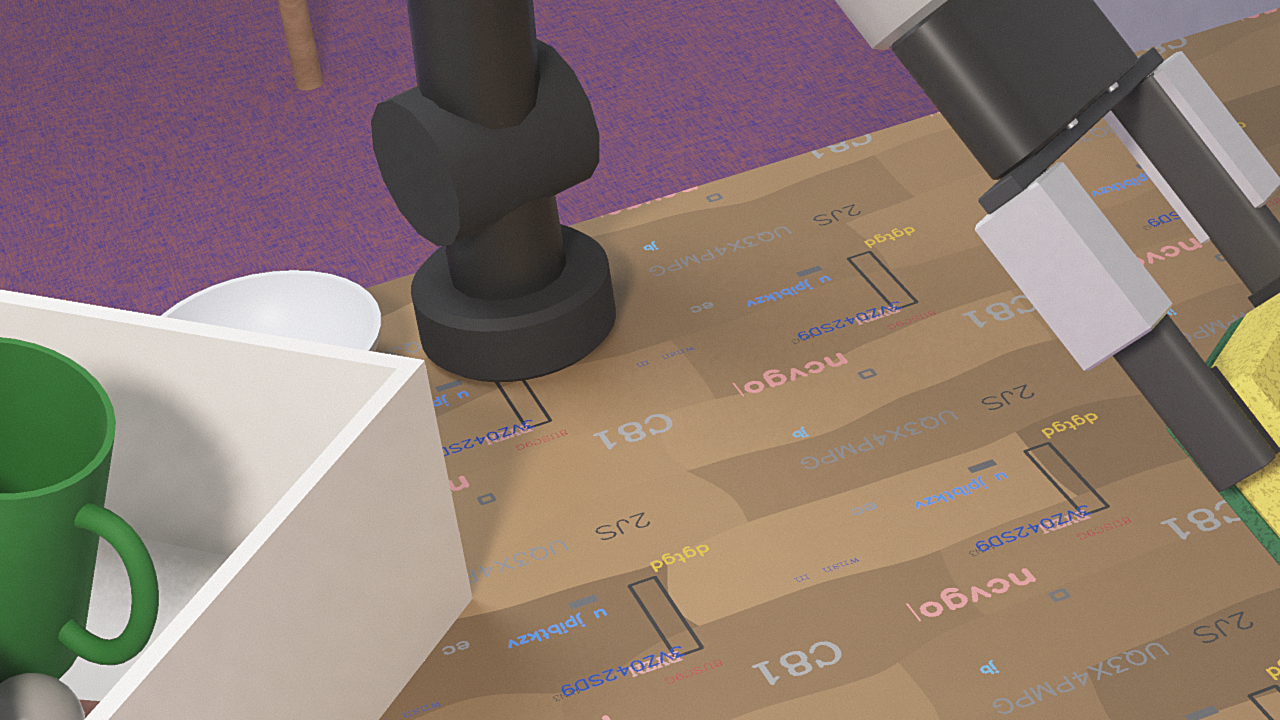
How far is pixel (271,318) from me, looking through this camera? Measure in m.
1.37m.
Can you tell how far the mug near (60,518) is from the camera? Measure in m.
1.04m.
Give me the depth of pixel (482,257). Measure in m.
1.31m.
